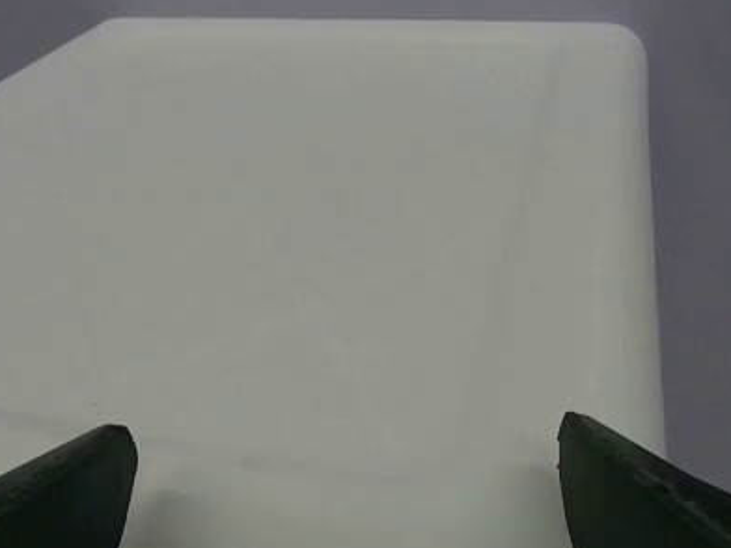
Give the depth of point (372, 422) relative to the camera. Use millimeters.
That's 158 mm.
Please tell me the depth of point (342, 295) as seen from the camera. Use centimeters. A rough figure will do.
Its depth is about 20 cm.
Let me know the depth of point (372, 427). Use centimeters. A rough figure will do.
About 16 cm from the camera.
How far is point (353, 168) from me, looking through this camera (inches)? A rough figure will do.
It's 10 in away.
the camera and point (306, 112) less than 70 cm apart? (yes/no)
Yes
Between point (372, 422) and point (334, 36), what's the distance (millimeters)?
About 271 mm.
